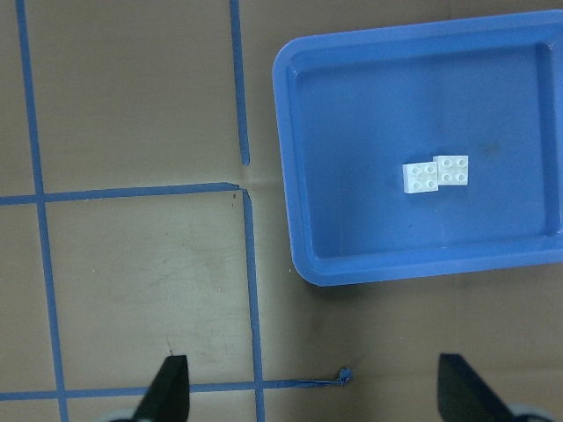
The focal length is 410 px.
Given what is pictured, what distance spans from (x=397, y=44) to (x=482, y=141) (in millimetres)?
146

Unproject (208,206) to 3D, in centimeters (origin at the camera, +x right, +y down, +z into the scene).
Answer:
(-8.7, -0.8, 47.3)

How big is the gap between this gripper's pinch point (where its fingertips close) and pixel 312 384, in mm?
362

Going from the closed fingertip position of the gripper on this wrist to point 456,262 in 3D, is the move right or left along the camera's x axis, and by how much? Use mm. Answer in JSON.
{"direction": "right", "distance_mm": 176}

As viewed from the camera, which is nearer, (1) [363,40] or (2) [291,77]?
(1) [363,40]

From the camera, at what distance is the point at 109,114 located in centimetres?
46.5

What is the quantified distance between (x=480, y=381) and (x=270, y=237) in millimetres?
360

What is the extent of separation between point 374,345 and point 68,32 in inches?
19.82

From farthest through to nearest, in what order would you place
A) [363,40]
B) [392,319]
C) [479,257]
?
[392,319] > [479,257] > [363,40]

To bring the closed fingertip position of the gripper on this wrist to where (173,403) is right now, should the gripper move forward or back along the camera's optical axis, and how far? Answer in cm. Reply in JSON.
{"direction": "back", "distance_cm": 3.5}

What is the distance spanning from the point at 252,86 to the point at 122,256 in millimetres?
248

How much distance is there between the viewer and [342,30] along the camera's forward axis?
0.454m

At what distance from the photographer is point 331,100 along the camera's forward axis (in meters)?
0.458

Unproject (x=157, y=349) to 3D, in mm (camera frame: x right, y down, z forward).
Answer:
(-152, 164, 489)

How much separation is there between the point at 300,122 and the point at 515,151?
0.246 meters

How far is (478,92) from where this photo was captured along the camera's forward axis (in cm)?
45.5

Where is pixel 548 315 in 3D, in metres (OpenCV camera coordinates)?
(0.310, 0.120, 0.476)

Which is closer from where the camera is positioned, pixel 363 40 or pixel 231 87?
pixel 363 40

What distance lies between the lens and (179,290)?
18.98 inches

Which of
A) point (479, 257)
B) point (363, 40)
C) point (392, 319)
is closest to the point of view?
point (363, 40)

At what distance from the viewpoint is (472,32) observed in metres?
0.423

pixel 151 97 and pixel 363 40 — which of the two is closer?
pixel 363 40

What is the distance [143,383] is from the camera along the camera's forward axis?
0.493 m

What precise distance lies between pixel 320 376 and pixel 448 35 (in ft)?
1.334

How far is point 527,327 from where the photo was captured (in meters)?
0.478

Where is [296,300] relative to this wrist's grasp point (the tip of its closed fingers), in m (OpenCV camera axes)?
(0.002, 0.046, 0.321)

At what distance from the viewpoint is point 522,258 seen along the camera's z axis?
1.452 feet
